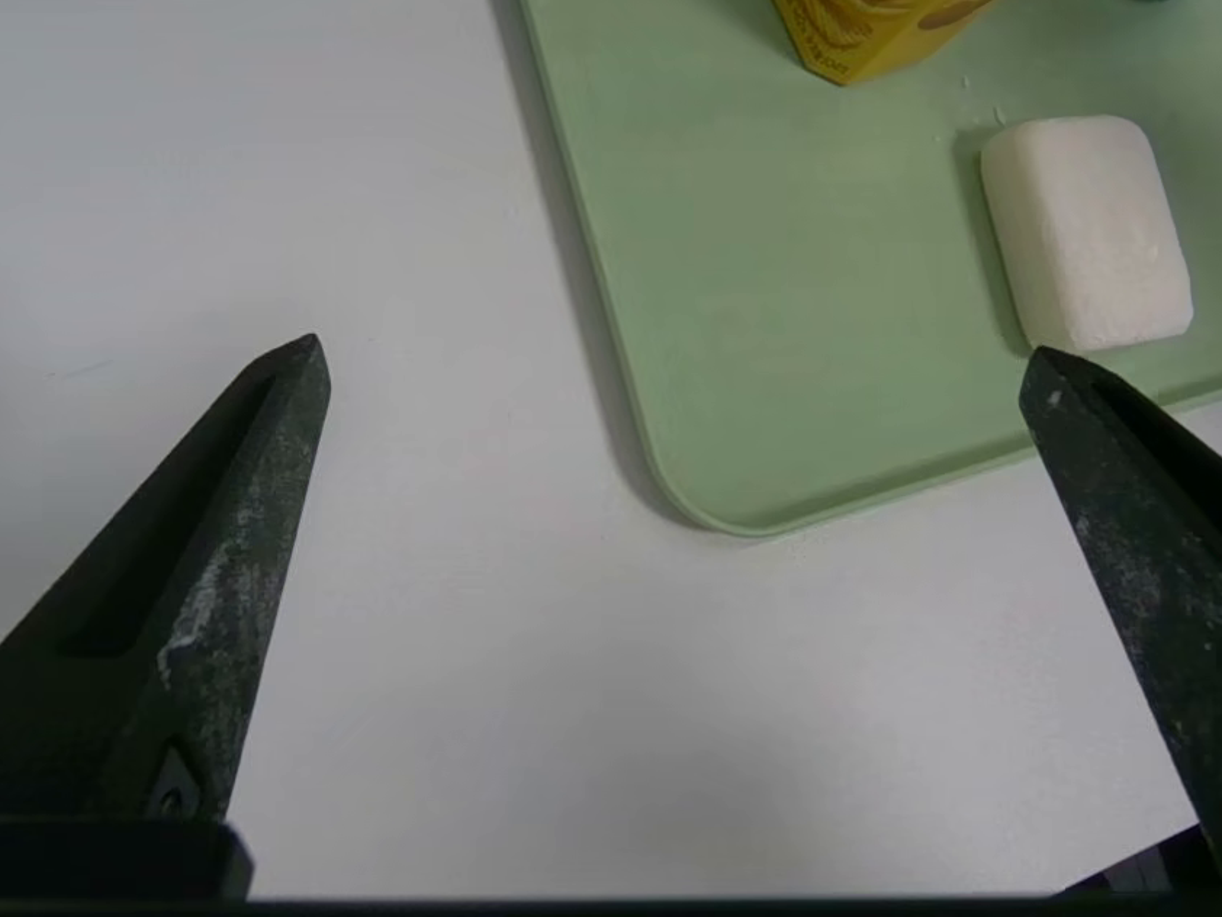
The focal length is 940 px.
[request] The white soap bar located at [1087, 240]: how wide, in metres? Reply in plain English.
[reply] Around 0.063 m, I'd say.
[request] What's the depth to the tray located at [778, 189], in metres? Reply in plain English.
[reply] About 0.323 m.
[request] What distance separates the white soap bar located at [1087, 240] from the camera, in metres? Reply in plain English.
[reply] The camera is 0.323 m from the white soap bar located at [1087, 240].
